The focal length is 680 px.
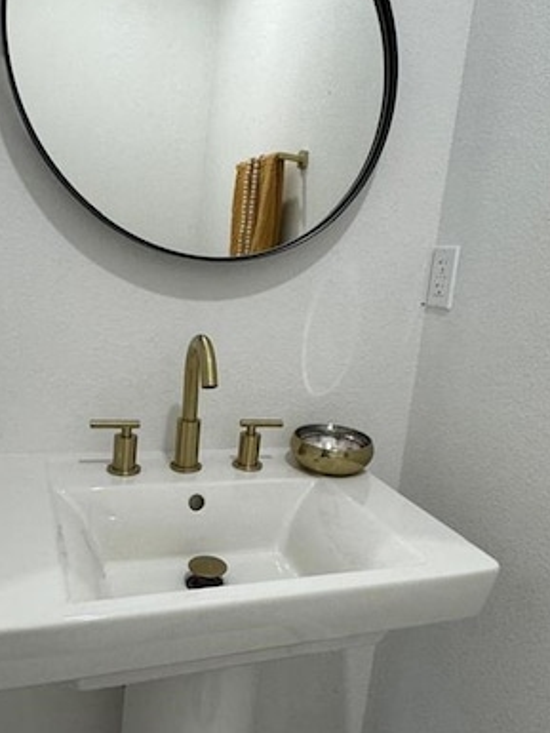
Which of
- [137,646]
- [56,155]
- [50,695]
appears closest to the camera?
[137,646]

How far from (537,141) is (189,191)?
0.50 m

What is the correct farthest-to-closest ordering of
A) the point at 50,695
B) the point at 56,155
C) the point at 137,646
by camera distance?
the point at 50,695 > the point at 56,155 > the point at 137,646

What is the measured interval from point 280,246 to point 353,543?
1.50 feet

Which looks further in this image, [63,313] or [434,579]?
[63,313]

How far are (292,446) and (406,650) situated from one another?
1.48ft

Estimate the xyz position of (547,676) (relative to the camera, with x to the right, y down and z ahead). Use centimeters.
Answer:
(37, 42, 91)

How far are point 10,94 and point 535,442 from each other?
854 mm

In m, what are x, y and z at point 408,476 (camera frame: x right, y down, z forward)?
(0.25, 0.20, 1.24)

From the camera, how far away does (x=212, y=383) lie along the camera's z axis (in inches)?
37.0

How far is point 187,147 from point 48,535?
574mm

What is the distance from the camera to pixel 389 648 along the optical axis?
1.27 meters

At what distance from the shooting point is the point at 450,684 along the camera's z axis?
3.61 ft

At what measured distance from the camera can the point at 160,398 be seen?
1073mm

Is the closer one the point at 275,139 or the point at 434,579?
the point at 434,579

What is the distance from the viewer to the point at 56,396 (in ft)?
3.35

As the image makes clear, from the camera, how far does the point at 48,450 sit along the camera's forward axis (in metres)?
1.04

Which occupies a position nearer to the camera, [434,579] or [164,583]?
[434,579]

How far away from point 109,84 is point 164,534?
0.64 meters

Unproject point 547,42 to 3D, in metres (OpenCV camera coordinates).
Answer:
(0.38, -0.45, 0.95)

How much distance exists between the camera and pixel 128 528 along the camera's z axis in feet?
3.20

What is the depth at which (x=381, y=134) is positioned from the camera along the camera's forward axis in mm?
1076

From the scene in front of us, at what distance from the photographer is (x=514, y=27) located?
1.02 m
